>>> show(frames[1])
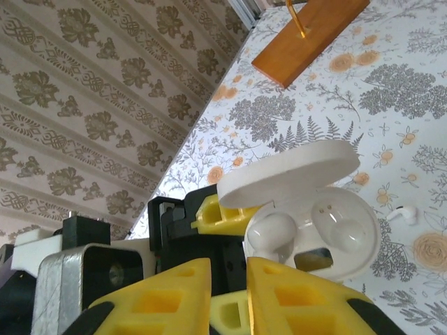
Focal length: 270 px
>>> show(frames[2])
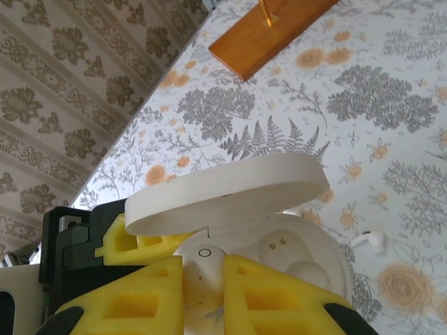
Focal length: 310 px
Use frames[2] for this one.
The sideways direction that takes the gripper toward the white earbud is right.
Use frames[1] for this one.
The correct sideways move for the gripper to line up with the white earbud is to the right.
